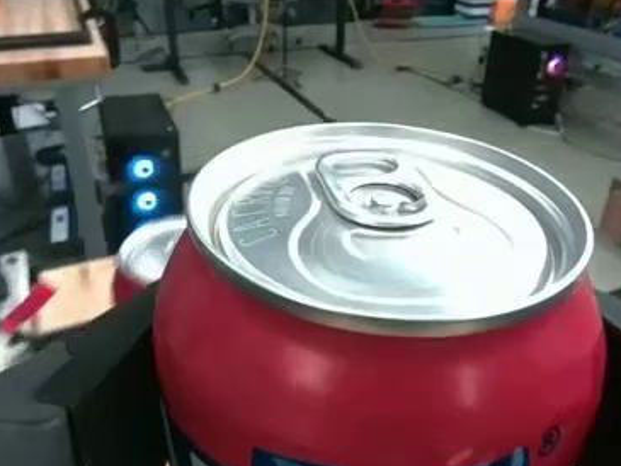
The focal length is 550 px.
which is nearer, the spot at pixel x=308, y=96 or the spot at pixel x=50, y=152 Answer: spot at pixel x=50, y=152
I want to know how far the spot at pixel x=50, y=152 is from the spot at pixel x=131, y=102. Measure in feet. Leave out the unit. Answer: 1.5
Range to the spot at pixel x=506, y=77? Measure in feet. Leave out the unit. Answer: 9.8
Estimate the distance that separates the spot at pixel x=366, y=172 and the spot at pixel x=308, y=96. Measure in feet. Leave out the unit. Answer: 11.0
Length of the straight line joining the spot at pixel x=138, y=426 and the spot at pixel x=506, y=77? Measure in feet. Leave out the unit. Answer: 10.7
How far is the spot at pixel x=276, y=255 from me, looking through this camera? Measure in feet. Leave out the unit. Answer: 0.2
